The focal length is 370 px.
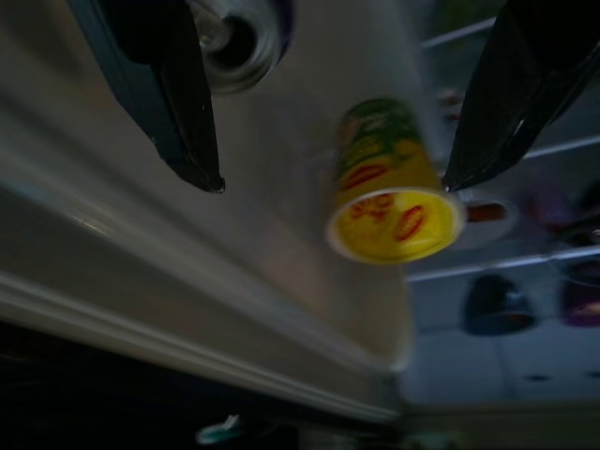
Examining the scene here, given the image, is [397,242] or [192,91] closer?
[192,91]

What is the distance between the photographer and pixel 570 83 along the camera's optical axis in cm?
7.1

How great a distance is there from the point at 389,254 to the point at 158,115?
192 millimetres

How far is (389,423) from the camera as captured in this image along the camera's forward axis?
0.30 m

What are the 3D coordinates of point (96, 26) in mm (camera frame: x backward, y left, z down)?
(-65, 37, -37)

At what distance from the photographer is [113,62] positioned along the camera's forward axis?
0.221 ft

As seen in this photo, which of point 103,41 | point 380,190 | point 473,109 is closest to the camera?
point 103,41

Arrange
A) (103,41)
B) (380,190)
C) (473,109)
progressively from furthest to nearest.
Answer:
(380,190) > (473,109) > (103,41)

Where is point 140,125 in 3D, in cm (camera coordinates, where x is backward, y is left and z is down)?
(-7.7, 3.4, -2.3)

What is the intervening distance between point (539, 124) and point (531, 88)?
0.01 meters

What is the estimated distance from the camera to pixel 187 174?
0.10 metres

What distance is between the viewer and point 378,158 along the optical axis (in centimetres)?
21.0

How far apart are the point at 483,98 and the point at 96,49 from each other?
0.270ft

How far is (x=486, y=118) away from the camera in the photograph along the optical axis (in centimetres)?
8.6

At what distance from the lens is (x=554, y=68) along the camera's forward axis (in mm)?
69

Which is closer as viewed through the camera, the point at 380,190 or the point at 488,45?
the point at 488,45

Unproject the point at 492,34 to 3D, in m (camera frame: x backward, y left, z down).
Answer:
(-0.081, -0.042, -0.044)

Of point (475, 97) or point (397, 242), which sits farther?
point (397, 242)

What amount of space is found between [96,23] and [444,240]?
0.22m

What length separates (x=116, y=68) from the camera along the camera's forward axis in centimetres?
6.8

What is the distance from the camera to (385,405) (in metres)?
0.27
